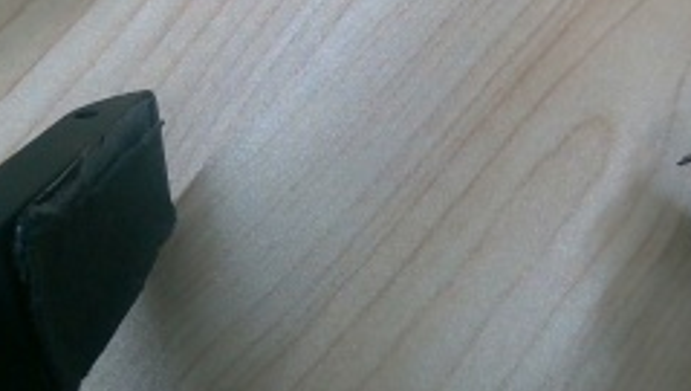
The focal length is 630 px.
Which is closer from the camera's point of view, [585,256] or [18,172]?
[18,172]

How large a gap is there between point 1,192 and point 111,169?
13 mm

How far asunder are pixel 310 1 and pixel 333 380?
0.07 metres

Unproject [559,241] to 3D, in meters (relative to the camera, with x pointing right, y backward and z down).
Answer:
(0.034, -0.097, 0.007)

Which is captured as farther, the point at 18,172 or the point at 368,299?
the point at 368,299

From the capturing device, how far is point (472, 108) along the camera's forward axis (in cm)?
10.5

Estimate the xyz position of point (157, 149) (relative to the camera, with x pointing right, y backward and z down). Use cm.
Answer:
(-2.5, -8.7, -0.6)

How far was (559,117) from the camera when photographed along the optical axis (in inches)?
4.08

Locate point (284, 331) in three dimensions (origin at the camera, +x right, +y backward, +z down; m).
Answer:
(-0.009, -0.096, 0.020)

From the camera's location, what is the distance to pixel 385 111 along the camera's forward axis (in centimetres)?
10.6

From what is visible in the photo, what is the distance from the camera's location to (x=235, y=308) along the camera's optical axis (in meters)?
0.10

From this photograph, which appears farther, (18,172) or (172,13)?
(172,13)

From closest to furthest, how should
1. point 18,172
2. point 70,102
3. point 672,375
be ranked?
point 18,172, point 672,375, point 70,102

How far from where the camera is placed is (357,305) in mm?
96

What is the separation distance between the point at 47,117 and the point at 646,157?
0.10 meters

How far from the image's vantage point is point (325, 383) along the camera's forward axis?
9.3cm

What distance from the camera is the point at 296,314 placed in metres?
0.10

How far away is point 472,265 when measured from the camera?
0.318 feet

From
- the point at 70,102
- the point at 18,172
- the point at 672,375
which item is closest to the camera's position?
the point at 18,172

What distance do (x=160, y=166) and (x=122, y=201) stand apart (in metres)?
0.01

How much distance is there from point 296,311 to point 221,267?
1.4cm

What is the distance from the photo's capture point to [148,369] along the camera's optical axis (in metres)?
0.10
